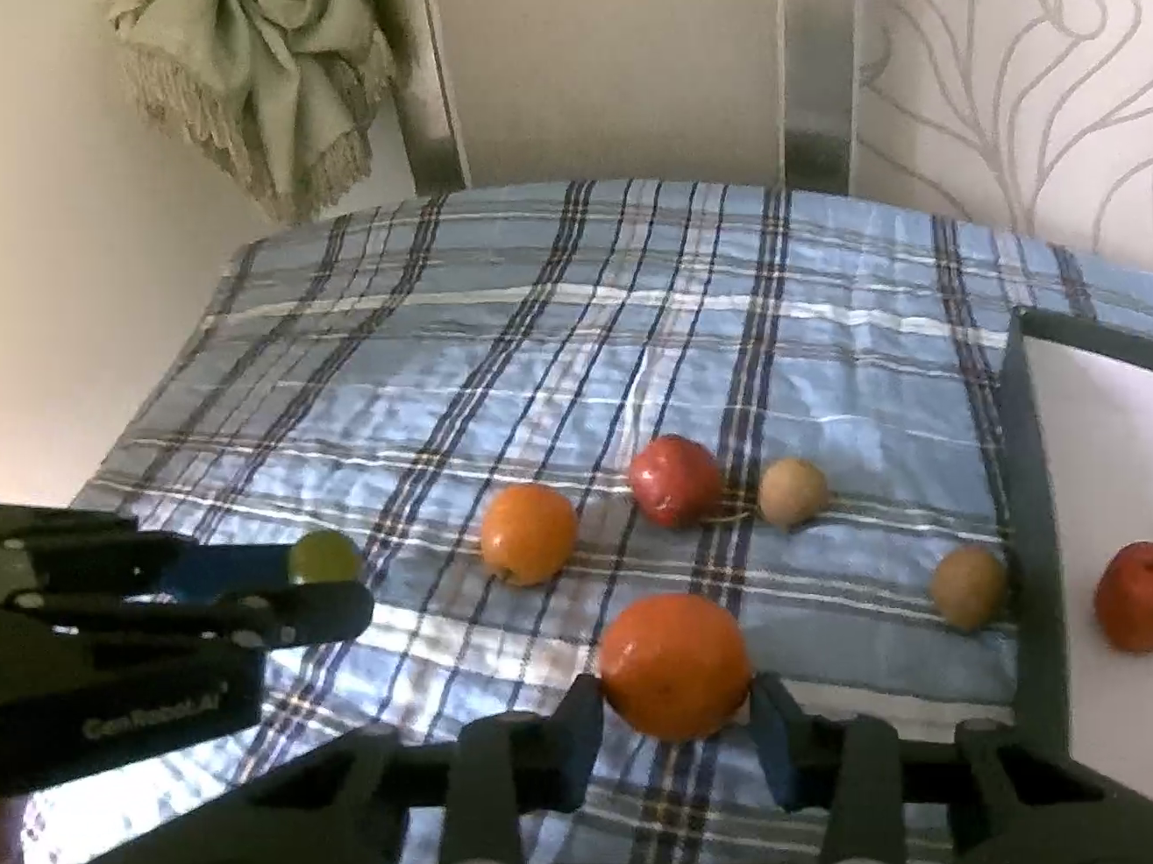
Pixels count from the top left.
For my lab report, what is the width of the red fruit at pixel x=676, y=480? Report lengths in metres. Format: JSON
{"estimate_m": 0.030}
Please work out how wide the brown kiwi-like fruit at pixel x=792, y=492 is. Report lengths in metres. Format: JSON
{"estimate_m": 0.025}
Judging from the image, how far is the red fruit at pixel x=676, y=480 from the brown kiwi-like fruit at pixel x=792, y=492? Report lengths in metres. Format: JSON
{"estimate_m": 0.039}
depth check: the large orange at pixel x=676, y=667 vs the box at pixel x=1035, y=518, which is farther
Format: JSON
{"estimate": "box"}
